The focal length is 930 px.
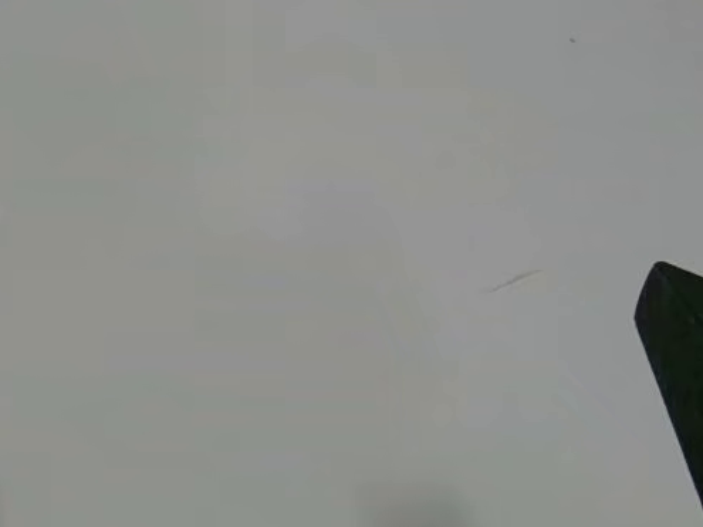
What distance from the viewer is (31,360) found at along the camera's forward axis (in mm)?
249

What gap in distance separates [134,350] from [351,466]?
2.79 inches

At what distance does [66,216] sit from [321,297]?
9.2cm

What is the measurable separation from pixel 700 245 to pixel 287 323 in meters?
0.128

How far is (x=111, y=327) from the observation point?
0.855ft

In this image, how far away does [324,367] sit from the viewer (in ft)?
0.832

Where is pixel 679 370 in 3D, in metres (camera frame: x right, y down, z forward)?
(0.042, 0.014, 0.129)

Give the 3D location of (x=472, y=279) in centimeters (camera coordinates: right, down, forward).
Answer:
(3.4, 0.5, 28.3)

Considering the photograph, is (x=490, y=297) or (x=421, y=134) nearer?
(x=490, y=297)

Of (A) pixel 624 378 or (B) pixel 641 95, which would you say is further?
(B) pixel 641 95

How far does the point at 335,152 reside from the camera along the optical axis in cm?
32.9

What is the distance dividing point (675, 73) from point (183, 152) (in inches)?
7.31

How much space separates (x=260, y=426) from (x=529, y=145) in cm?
15.2

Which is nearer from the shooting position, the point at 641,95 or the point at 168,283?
the point at 168,283

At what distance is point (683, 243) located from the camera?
11.77 inches

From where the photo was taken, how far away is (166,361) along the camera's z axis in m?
0.252

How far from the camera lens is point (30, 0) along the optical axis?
41.0cm

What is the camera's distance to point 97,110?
1.133 feet

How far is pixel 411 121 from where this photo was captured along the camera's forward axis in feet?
1.133

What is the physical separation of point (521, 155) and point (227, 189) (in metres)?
0.100

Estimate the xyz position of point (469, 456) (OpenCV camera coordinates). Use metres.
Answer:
(0.028, 0.048, 0.234)
